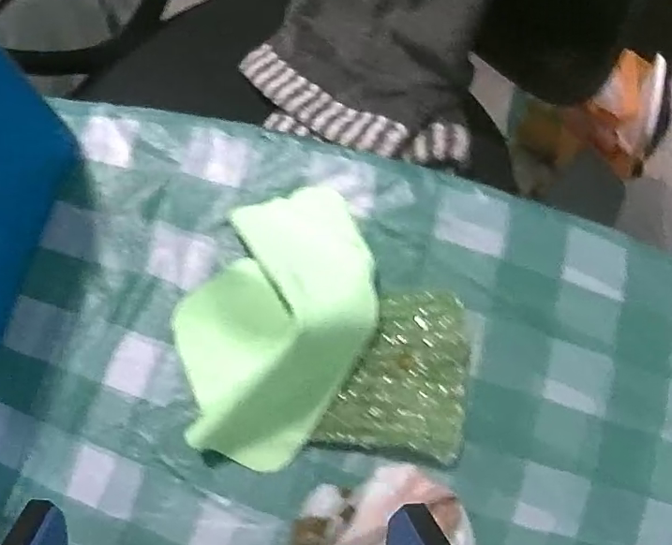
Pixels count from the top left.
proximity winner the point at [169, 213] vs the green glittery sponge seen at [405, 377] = green glittery sponge seen at [405, 377]
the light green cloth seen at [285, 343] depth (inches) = 9
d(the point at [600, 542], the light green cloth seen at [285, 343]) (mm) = 181
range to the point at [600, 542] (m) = 0.24
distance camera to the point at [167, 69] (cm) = 61
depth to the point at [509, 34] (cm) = 48
